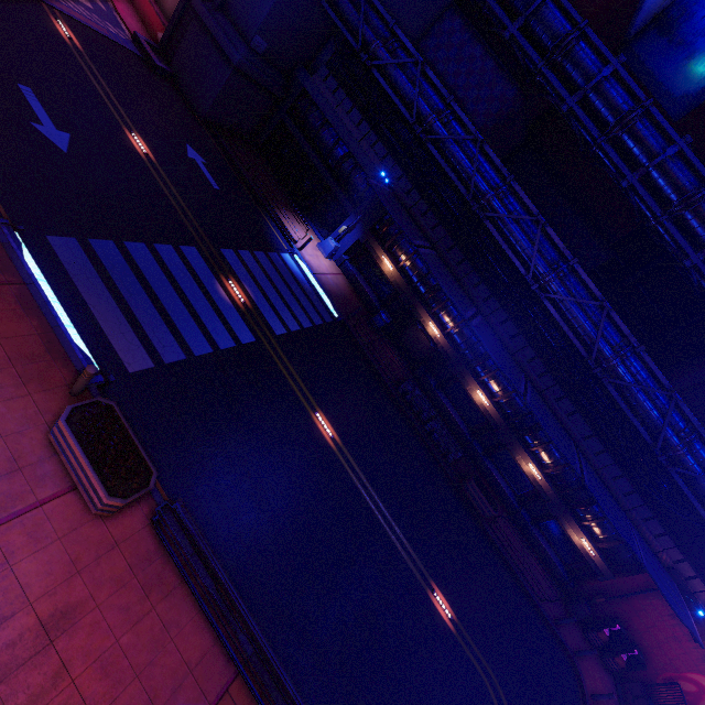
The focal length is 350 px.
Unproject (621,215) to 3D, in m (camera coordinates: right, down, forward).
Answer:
(19.76, -10.06, 25.86)

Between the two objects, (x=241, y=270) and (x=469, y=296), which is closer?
(x=241, y=270)

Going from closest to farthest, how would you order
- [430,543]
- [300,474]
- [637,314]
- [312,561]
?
1. [312,561]
2. [300,474]
3. [430,543]
4. [637,314]

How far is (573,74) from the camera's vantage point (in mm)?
18234

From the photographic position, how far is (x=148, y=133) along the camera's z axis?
52.5ft

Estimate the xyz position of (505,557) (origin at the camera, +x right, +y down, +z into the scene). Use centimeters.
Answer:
(803, 1082, 1856)

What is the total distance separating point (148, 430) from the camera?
8875 millimetres

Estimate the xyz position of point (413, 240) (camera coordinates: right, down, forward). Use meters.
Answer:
(2.94, -5.38, 16.97)

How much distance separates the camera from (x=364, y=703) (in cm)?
910

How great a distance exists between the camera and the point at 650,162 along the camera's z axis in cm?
1753

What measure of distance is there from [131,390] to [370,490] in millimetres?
9128

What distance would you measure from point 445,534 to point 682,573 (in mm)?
13812

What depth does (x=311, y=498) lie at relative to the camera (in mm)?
11477

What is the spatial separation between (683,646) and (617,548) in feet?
19.0

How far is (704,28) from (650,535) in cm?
3129

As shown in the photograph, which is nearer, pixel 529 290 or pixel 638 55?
pixel 529 290

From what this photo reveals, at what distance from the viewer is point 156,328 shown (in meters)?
10.7

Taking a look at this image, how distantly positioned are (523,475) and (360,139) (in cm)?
2274

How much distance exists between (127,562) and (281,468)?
482cm

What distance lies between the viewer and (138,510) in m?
7.61

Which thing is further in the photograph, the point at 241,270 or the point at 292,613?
the point at 241,270

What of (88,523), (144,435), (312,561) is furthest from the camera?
(312,561)

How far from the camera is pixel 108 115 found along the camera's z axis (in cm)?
1464
